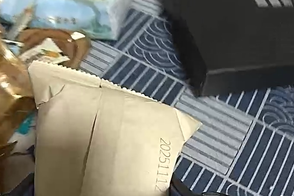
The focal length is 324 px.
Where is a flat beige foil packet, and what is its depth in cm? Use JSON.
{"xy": [106, 147], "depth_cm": 12.4}
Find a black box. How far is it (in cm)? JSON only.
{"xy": [270, 17], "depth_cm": 30.9}
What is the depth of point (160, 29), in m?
0.35
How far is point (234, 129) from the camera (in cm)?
28.2
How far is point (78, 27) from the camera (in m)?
0.32
